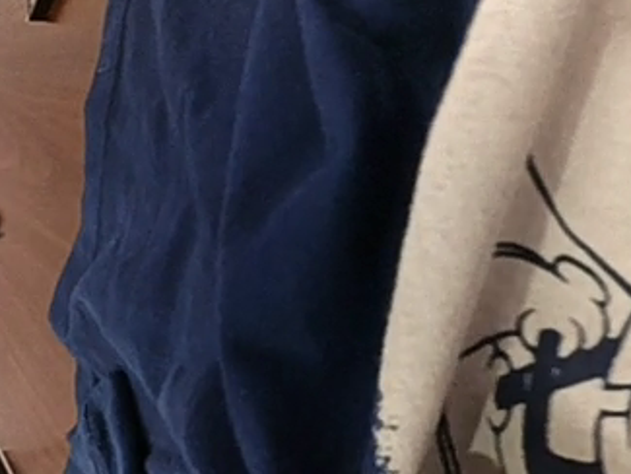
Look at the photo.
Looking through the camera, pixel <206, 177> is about 7.6 in away.
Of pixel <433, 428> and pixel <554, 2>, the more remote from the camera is pixel <433, 428>.
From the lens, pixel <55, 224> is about 13.5 in away.
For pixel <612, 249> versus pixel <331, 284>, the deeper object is pixel <331, 284>.
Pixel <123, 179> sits 10.0 in from the camera.
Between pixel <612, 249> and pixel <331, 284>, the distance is 1.9 in.
